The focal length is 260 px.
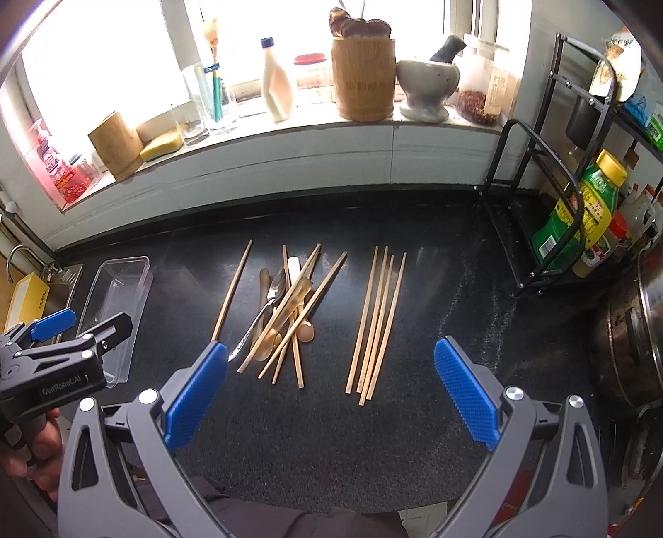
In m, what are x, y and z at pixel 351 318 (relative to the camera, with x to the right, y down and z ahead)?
(0.026, 0.068, 0.366)

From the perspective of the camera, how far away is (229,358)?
35.2 cm

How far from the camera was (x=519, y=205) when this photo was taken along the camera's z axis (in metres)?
0.415

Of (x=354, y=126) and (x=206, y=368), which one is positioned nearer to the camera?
(x=206, y=368)

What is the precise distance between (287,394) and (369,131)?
16.17 inches

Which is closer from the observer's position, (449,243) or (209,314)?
(209,314)

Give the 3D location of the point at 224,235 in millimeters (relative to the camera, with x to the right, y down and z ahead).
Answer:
(-217, -73, 476)

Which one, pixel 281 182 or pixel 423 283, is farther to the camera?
pixel 281 182

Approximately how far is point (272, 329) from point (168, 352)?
0.674 feet

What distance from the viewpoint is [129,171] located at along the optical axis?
36.0 centimetres

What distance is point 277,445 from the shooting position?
0.275m

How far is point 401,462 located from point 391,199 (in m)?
0.439

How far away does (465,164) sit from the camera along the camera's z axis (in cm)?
39.9

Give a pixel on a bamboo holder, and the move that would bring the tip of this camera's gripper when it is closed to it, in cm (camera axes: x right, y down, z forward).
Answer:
(363, 77), offset (4.1, -30.6, 14.6)

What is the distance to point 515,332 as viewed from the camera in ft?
1.056

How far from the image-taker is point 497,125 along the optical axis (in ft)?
1.083

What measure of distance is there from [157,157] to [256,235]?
26.7 cm

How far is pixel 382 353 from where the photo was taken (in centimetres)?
33.1
